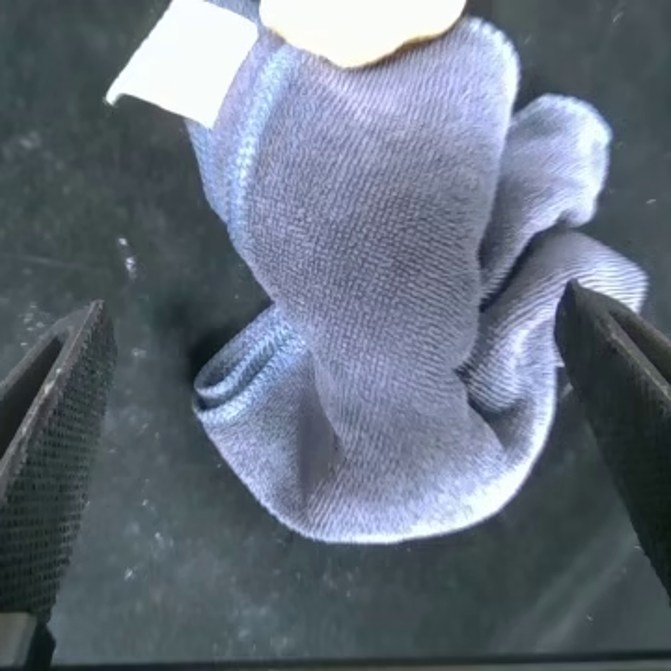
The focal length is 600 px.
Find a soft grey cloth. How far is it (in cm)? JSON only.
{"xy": [399, 198], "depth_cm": 12.0}
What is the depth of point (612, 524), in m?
0.208
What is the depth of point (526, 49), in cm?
17.7
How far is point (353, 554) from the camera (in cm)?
18.3
